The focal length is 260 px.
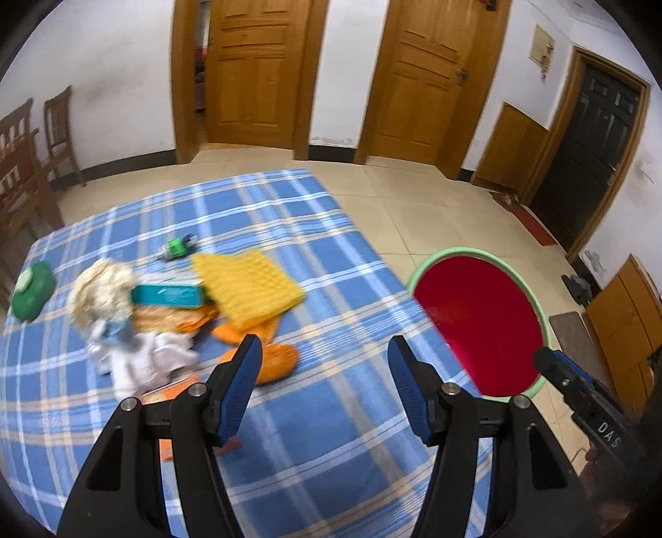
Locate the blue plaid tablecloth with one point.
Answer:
(310, 434)

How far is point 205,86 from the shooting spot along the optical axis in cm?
143.3

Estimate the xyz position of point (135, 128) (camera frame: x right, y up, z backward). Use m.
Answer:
(-1.386, 1.048, -1.204)

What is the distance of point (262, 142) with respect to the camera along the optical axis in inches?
70.60

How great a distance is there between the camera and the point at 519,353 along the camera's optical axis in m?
0.31

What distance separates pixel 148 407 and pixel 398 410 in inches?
6.85

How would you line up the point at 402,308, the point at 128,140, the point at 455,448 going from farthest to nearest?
1. the point at 128,140
2. the point at 402,308
3. the point at 455,448

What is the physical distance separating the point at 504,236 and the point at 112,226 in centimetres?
202.5

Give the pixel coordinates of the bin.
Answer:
(479, 323)

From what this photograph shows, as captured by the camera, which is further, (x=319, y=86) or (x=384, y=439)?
(x=319, y=86)

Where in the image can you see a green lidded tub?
[32,289]

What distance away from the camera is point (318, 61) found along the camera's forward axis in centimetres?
117.6

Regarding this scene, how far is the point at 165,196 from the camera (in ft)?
1.06

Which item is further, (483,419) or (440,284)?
(440,284)

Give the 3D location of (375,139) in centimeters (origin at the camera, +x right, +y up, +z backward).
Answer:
(38.6, 110.4, -185.9)

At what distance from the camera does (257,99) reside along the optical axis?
1542mm

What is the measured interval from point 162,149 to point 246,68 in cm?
85.5

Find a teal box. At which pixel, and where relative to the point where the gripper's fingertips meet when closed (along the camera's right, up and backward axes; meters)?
(169, 295), offset (-0.127, 0.017, -0.045)

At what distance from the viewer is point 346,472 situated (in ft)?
0.46

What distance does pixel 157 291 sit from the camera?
173mm

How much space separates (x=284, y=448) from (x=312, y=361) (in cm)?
7.4
